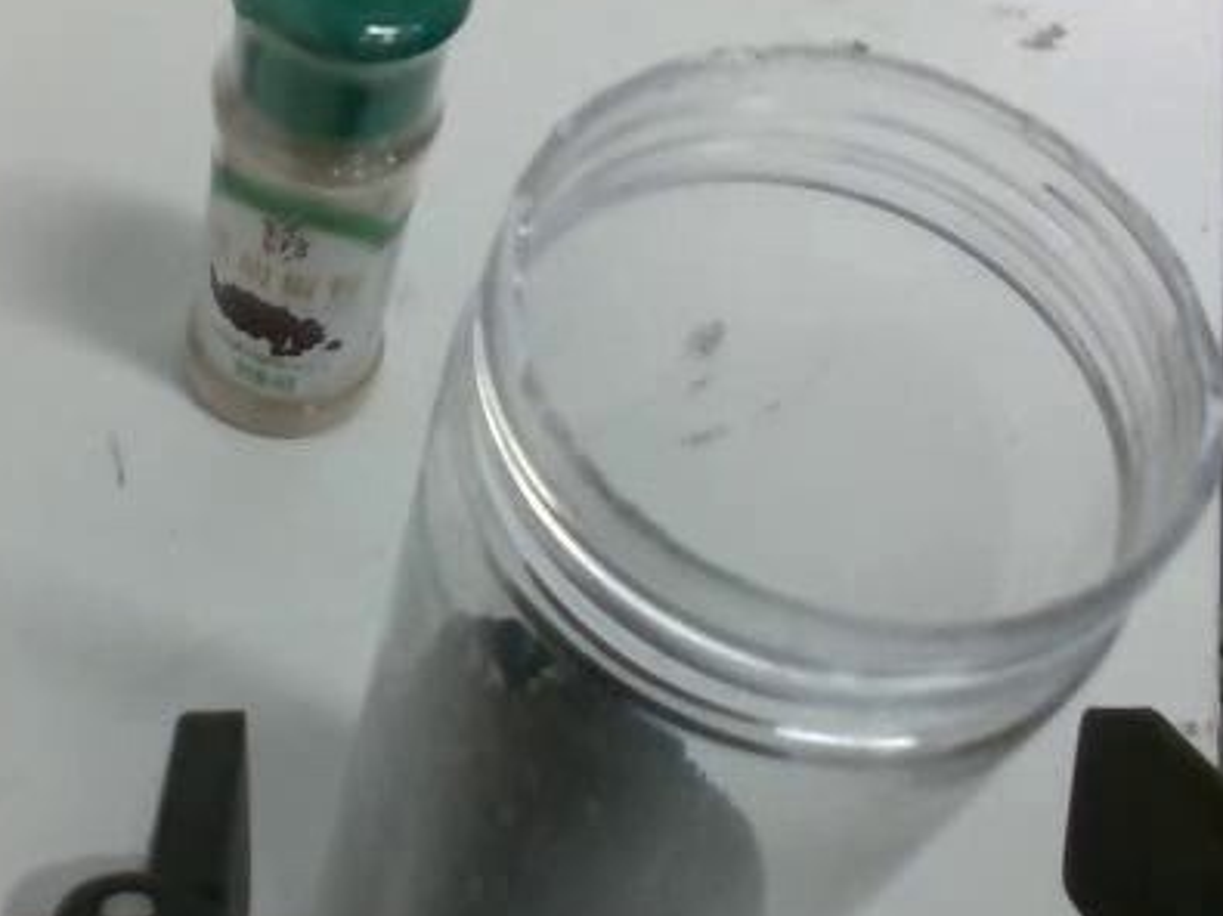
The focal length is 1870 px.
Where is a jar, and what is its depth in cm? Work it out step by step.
Location: (787, 676)
Edges: (436, 427), (1058, 703)
Size in the image = √((1058 - 436)² + (703 - 427)²) = 680 px
Actual size ≈ 5.7 cm
Distance from the camera = focal length · actual size / size in the image = 1870 · 5.7 / 680 = 15.7 cm
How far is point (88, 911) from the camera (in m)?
0.138
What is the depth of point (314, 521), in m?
0.348
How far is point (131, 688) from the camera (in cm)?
32.7
